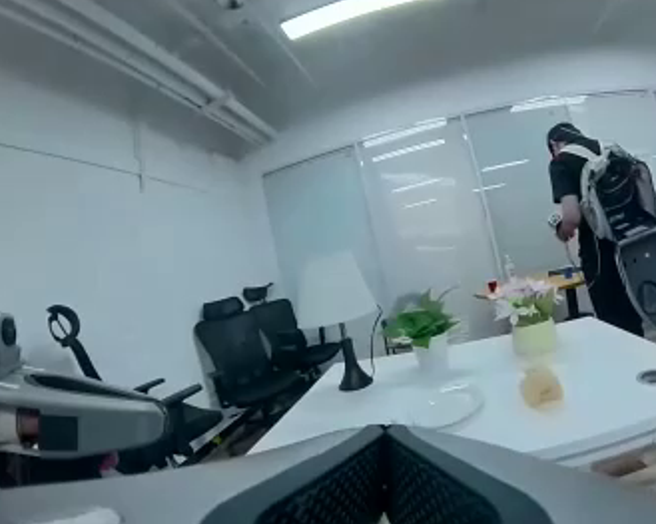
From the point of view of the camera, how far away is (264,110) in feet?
10.424

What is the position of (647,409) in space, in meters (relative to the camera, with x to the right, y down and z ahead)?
(0.457, 0.218, 0.257)

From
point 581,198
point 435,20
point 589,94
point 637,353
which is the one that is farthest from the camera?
point 435,20

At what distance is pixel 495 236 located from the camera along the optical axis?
7.770 ft

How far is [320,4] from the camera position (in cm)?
165.3

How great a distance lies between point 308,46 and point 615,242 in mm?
2953

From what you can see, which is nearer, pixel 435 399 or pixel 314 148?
pixel 435 399

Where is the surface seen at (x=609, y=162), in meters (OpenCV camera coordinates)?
(1.133, -0.444, 0.882)

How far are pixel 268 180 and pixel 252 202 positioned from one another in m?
0.286

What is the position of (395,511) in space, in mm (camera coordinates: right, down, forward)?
(19, 85, 82)

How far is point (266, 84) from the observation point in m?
3.088

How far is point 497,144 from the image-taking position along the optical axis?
2.349 m

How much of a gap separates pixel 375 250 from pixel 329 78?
1.835 metres

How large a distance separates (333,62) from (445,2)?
1235 mm

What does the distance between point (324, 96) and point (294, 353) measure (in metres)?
2.510

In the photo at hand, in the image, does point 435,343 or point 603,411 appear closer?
point 603,411

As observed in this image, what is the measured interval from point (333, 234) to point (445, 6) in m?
2.460

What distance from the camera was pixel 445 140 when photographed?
253.1 centimetres

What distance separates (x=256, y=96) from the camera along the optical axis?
3.170 meters

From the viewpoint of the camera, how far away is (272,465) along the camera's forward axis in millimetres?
70

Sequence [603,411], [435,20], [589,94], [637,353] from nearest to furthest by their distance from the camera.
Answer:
[603,411] < [637,353] < [589,94] < [435,20]

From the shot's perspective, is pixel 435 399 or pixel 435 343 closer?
pixel 435 399

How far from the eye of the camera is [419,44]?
2.526 meters
